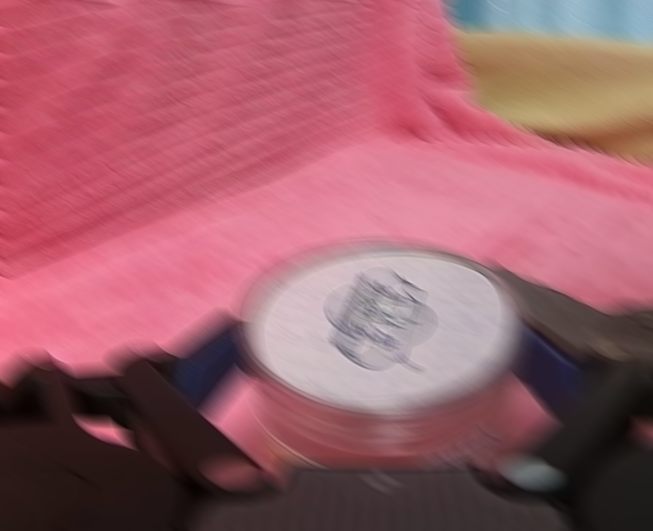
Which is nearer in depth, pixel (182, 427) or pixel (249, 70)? Pixel (182, 427)
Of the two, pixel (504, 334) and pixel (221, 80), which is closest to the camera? Pixel (504, 334)
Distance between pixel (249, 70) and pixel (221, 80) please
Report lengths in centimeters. 3.5 cm
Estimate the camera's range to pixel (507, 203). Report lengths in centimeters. 42.8 cm
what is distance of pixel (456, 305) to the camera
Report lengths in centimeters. 14.3 cm
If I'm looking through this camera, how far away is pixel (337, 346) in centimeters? 13.3 cm
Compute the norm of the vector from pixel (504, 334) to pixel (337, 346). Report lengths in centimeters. 4.4 cm
